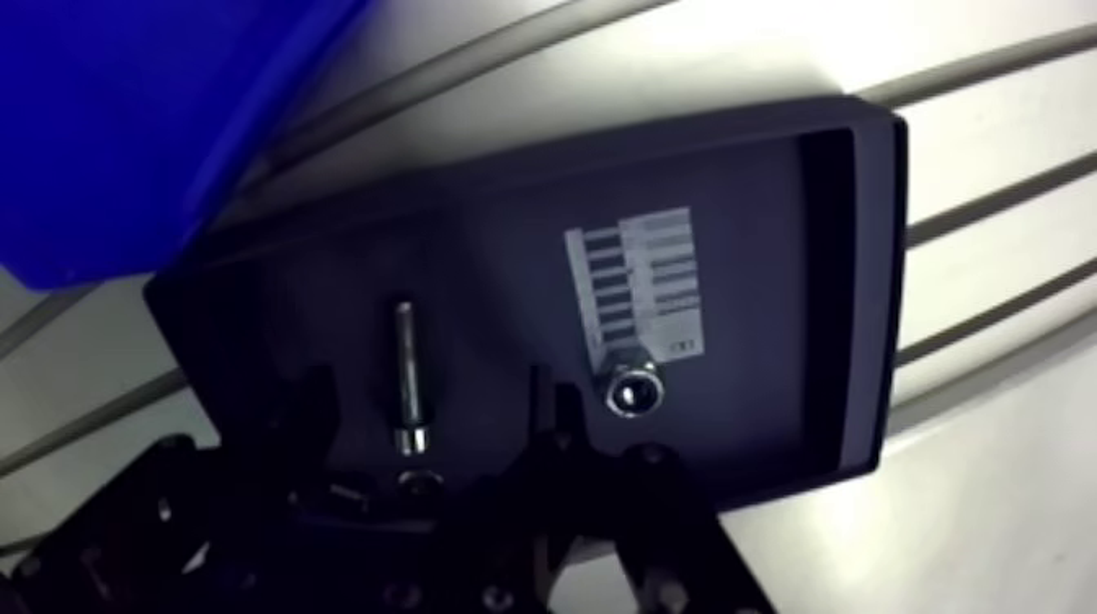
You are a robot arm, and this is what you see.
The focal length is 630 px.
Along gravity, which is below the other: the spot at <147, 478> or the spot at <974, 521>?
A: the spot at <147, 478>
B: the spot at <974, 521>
B
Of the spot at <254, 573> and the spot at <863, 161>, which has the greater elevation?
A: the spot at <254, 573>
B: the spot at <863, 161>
A
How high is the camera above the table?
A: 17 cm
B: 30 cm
A
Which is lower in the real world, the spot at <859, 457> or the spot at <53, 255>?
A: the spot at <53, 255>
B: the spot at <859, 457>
B
